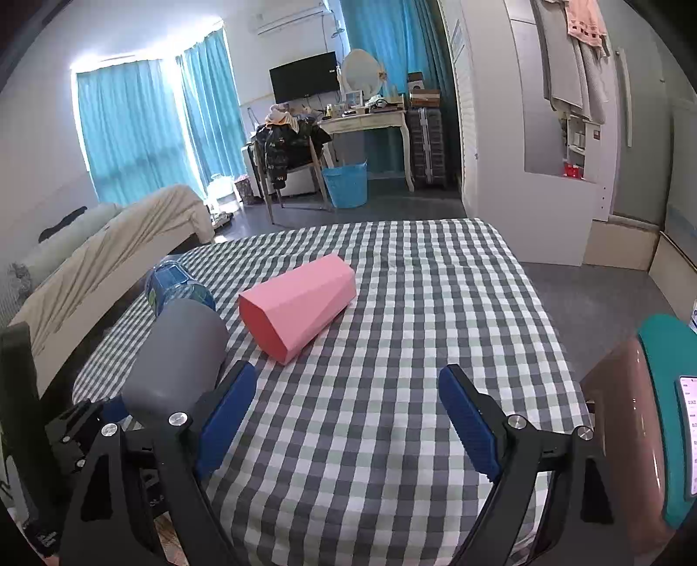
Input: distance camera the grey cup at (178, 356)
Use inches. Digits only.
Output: 6.2
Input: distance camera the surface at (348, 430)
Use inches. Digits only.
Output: 6.3
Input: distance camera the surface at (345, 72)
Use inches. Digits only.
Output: 72.4
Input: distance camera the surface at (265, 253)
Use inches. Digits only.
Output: 15.3
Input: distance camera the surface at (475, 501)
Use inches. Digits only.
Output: 4.1
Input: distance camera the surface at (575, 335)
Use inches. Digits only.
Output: 27.6
